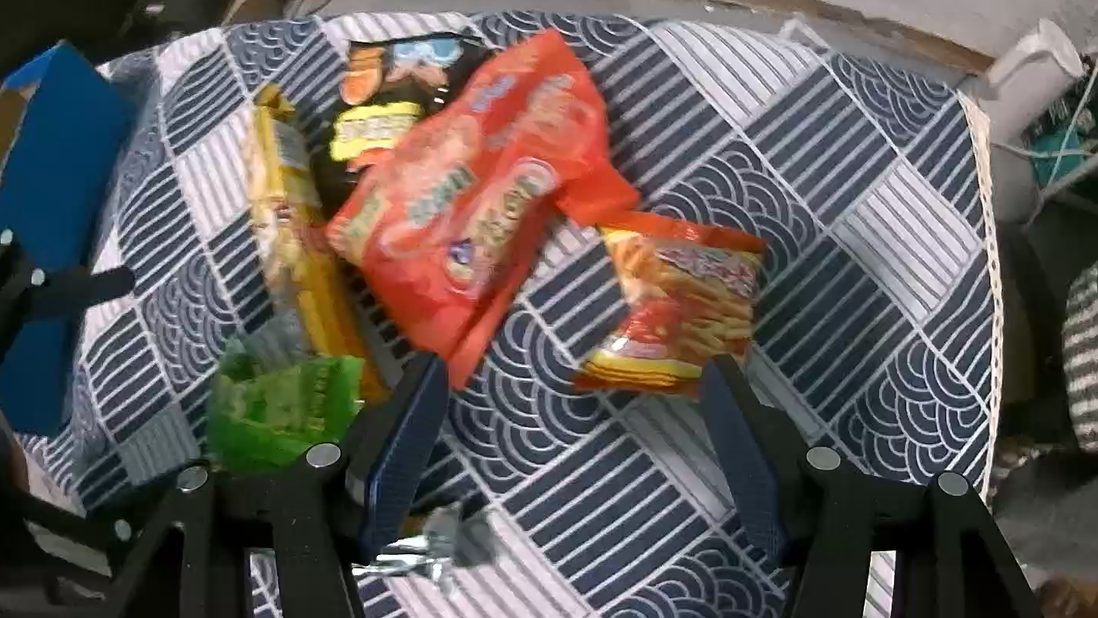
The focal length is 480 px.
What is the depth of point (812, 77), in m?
0.246
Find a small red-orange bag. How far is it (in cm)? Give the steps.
Pixel: (445, 225)
Opposite edges: (385, 307), (600, 97)
Apparent size = sqrt((600 - 385)^2 + (307 - 97)^2) = 301 px
True size: about 14.3 cm
Depth = focal length * true size / apparent size = 480 * 14.3 / 301 = 22.8 cm
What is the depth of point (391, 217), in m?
0.212
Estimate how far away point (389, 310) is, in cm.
21.9
